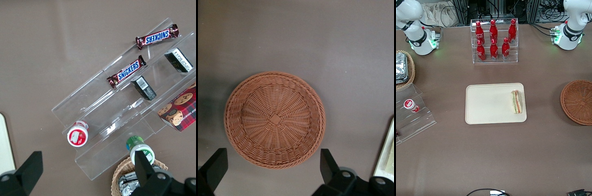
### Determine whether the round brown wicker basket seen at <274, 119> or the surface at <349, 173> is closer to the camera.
the surface at <349, 173>

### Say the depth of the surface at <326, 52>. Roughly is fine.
0.47 metres

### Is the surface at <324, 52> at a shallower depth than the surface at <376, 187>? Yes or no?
no

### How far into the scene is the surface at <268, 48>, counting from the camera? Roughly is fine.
0.47 metres

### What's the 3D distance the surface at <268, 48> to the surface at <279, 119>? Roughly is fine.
0.22 metres

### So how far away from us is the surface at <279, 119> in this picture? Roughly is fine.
0.49 metres

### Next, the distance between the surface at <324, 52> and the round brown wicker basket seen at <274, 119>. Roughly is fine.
0.25 metres

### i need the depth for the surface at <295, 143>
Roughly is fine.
0.50 metres

